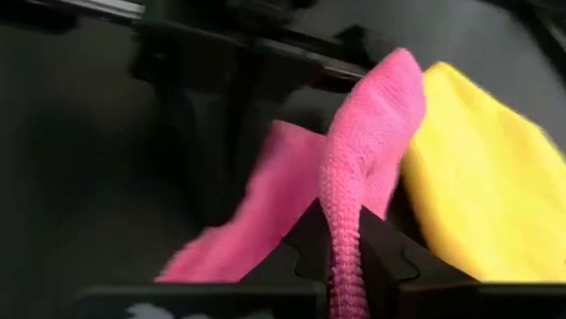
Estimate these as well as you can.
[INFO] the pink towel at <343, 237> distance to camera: 8.1 centimeters.
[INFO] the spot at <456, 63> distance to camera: 33.0 centimeters.
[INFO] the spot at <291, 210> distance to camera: 15.9 centimeters.
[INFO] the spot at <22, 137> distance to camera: 14.9 centimeters.
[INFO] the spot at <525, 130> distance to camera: 25.1 centimeters.
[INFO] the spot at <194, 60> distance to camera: 13.1 centimeters.
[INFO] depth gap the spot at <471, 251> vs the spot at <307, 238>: 9.9 centimeters.
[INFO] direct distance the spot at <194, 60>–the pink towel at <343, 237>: 8.8 centimeters.
